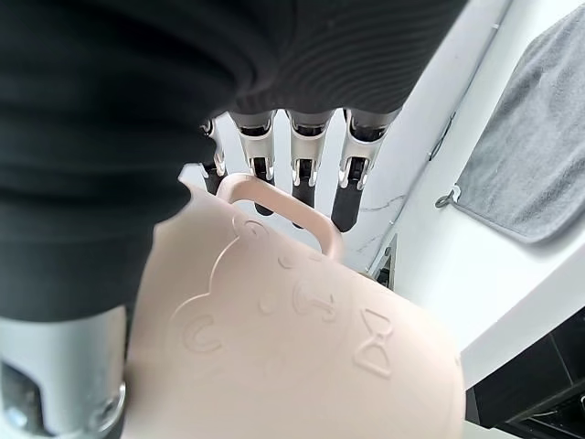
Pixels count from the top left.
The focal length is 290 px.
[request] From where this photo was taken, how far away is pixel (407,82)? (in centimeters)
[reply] 7.5cm, roughly.
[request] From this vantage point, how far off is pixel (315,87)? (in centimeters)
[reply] It's about 7.3cm away.
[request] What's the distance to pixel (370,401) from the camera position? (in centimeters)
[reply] I'd estimate 7.9cm.
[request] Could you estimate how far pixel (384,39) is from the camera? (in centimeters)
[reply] I'd estimate 6.0cm.
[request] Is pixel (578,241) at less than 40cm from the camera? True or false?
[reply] True.
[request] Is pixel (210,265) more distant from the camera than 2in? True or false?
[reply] True.
